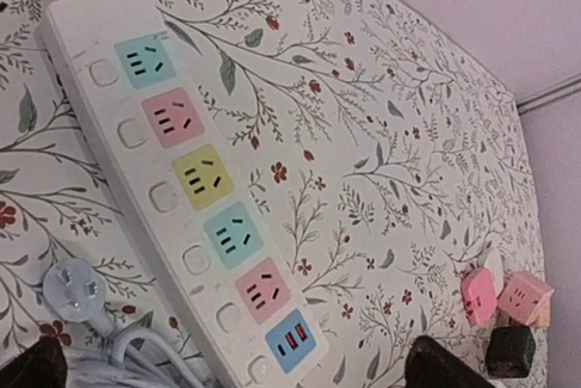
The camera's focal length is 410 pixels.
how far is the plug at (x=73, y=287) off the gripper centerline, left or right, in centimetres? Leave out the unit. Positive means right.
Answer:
-8.9
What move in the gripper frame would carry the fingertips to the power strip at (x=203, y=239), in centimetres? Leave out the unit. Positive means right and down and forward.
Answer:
-2.0, 6.0, 13.6
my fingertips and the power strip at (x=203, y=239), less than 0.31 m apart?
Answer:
yes
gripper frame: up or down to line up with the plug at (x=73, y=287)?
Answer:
down
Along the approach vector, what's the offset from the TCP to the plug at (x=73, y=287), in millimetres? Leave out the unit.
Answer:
93
